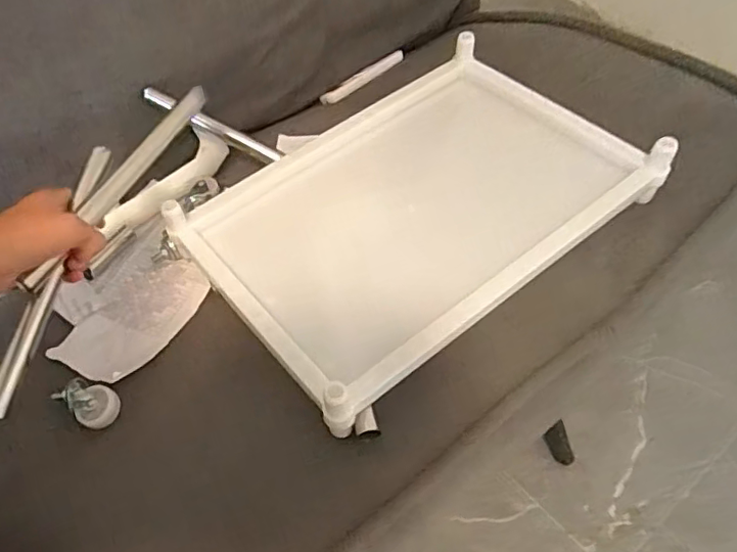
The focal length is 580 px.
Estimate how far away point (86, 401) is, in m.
0.544
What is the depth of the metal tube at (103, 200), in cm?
53.0
